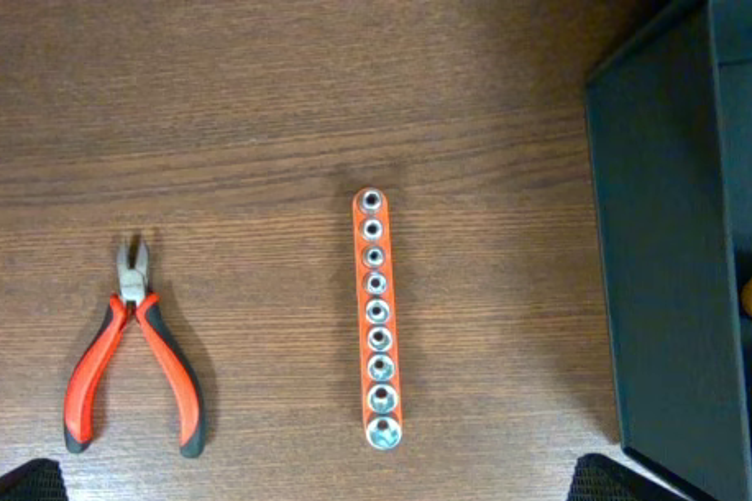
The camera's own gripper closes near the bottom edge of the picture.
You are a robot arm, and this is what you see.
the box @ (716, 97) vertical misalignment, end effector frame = 5.5 centimetres up
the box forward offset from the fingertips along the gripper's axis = 11.4 centimetres
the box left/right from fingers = 13.0 centimetres to the right
